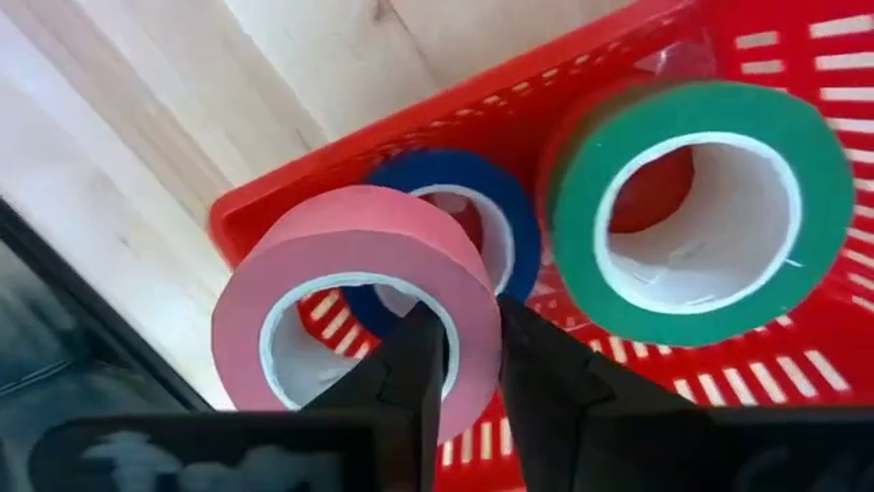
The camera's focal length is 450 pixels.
Find the green roll and give the pixel.
(x=697, y=205)
